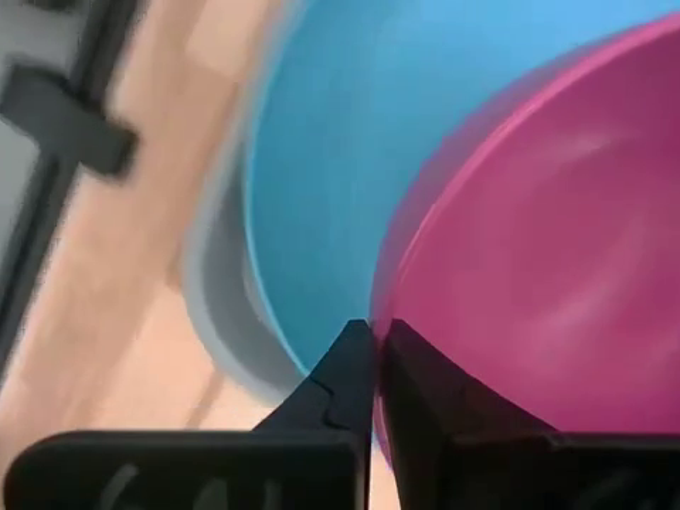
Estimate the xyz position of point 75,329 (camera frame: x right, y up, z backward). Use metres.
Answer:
(-0.136, -0.038, -0.232)

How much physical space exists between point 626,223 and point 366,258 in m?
0.099

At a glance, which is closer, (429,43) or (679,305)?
(679,305)

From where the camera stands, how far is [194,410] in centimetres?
23.9

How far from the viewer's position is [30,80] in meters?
0.197

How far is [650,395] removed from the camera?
152 millimetres

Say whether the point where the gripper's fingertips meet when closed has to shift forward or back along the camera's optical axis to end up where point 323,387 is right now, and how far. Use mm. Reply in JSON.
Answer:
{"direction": "back", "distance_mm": 39}

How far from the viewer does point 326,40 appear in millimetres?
173

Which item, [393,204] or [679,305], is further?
[393,204]

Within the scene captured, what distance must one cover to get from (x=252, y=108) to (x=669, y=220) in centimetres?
14.8

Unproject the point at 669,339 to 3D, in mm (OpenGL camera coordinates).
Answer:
(109, -28, -153)

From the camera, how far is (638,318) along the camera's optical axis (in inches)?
6.04

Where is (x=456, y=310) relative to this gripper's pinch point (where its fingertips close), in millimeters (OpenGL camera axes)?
(27, 2, -30)

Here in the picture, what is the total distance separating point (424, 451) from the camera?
6.9cm

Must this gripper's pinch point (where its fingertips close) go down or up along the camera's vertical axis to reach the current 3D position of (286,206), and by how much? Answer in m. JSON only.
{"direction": "up", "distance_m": 0.039}

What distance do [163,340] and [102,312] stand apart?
3.4cm

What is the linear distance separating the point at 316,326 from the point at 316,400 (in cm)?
13.8

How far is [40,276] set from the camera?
0.236 metres

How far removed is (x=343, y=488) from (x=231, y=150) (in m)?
0.168

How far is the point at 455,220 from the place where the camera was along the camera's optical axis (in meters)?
0.127

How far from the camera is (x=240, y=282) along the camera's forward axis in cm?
20.8

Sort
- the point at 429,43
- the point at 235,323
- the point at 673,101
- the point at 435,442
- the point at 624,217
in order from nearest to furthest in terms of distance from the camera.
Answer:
the point at 435,442 < the point at 673,101 < the point at 624,217 < the point at 429,43 < the point at 235,323

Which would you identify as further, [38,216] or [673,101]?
[38,216]

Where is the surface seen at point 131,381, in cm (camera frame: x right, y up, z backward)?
(-11.0, -6.7, -23.8)

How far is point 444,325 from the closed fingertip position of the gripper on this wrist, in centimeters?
3.7

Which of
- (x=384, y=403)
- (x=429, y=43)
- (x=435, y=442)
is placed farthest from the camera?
(x=429, y=43)

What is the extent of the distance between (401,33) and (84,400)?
242mm
